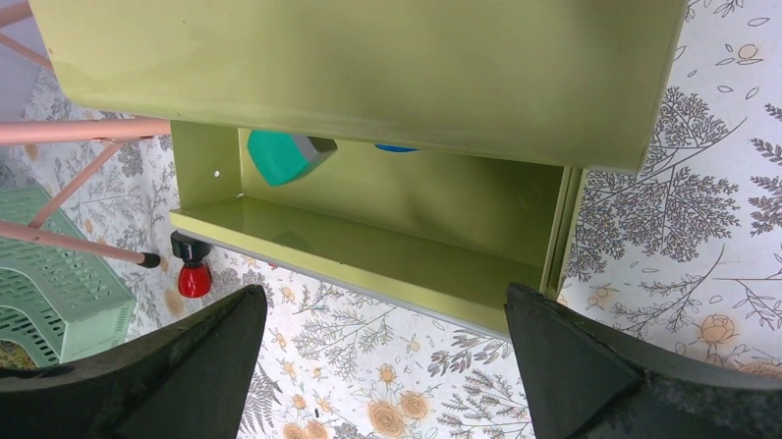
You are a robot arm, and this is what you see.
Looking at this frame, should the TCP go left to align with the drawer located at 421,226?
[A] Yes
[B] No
B
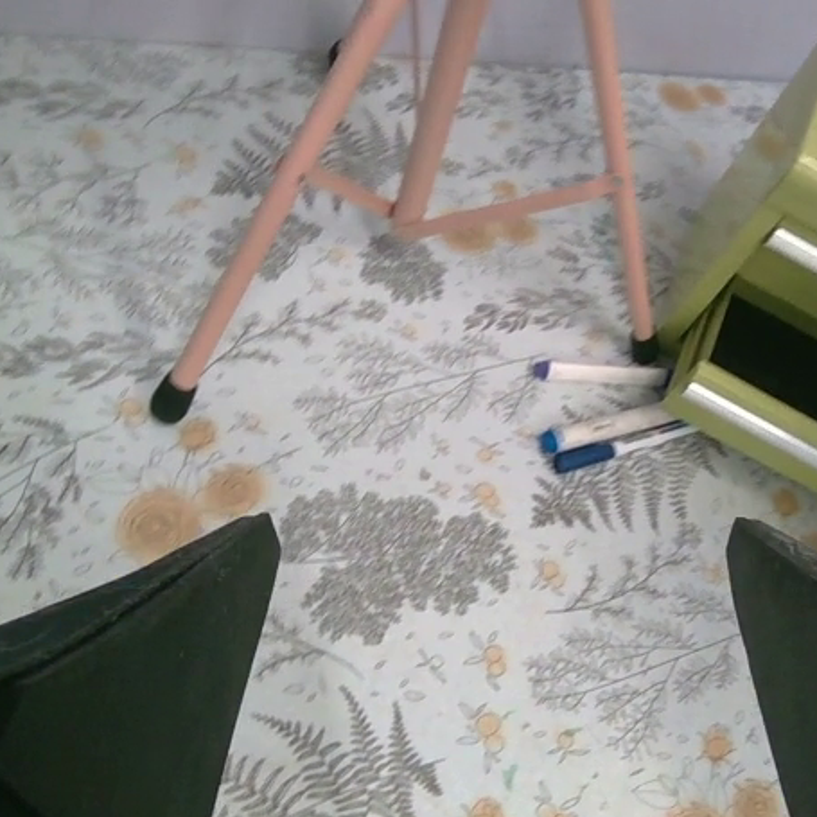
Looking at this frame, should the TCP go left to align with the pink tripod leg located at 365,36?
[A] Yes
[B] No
A
